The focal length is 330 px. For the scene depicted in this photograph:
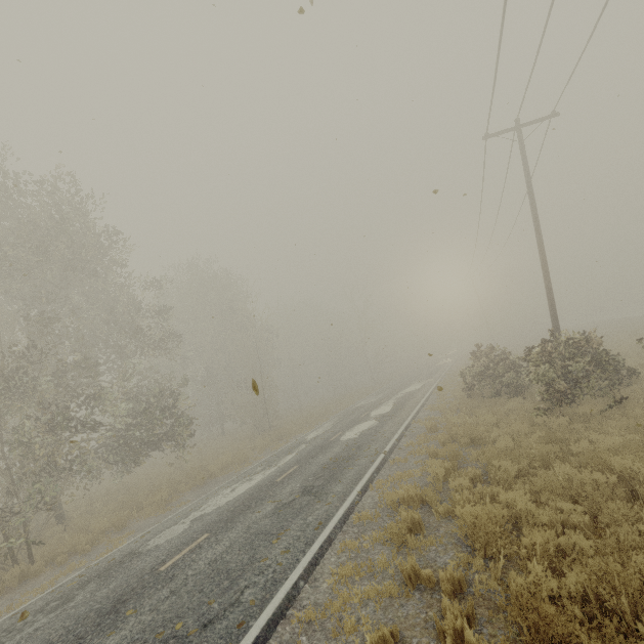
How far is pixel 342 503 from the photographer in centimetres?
870

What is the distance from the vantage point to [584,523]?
18.1 ft

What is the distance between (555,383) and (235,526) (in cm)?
1075

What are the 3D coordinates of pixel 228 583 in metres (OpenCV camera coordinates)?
(-1.80, 5.05, 6.28)

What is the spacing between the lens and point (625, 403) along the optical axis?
32.2 feet

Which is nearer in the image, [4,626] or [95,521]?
[4,626]

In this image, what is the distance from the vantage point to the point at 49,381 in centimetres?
1335

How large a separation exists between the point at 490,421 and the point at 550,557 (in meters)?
7.73

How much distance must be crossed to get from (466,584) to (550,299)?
12.8 m

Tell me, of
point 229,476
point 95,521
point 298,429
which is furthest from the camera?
point 298,429

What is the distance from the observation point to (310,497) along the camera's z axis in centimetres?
960

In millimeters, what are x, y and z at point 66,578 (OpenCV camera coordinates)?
(-7244, 7287, 9178)

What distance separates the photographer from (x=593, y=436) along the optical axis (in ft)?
26.9

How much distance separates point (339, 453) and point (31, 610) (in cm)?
971

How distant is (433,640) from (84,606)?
7.20 m

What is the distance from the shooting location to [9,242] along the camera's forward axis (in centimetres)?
1334

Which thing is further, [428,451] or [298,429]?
[298,429]

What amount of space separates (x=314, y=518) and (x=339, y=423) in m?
13.1

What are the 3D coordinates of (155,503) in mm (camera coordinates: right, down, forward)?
(-7039, 7665, 13716)

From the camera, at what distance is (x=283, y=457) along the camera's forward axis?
15922 millimetres

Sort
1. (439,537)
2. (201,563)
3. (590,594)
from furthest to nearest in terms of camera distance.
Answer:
(201,563), (439,537), (590,594)

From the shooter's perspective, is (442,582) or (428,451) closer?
(442,582)

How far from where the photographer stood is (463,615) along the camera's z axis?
4133 mm
